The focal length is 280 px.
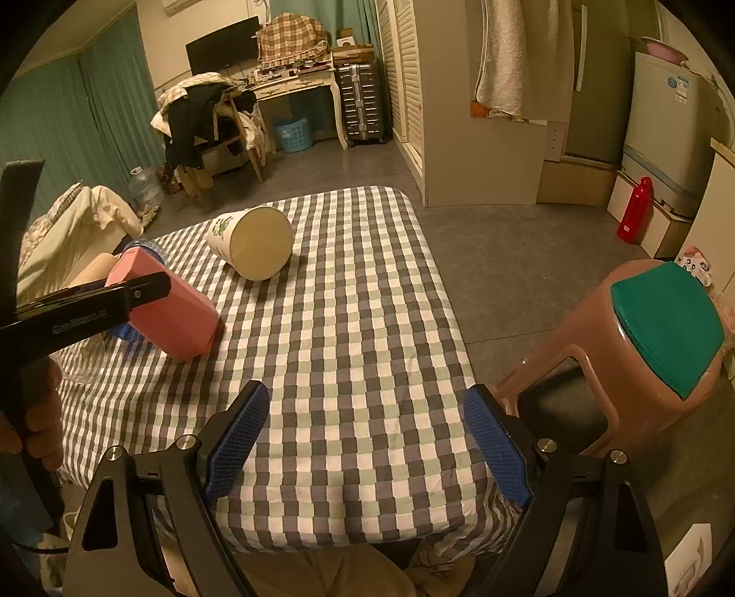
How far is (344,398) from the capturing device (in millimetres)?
181

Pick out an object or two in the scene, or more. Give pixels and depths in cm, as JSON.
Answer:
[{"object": "pink cup", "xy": [177, 318], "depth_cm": 18.7}, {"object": "checked tablecloth", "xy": [345, 321], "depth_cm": 22.5}]

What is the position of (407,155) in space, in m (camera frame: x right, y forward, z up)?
(0.255, 1.598, 0.970)

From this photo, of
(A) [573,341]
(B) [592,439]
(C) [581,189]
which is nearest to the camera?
(A) [573,341]

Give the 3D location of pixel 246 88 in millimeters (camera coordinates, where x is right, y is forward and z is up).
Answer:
(-983, 1635, 1799)

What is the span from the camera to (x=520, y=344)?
784 mm

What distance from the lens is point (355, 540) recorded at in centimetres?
12.2

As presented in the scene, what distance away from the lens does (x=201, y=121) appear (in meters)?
1.09

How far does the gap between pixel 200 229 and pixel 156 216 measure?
228.3cm

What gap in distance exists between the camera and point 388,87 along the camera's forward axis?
5.914ft

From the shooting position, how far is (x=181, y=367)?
21.1cm

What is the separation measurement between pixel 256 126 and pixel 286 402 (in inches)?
79.31

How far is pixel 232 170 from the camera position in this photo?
2.13 meters

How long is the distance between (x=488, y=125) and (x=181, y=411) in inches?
52.43

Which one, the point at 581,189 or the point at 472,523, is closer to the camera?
the point at 472,523

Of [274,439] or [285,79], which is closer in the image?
[274,439]

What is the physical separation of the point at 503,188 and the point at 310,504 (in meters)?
1.45

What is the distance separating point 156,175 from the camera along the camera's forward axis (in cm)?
199.3
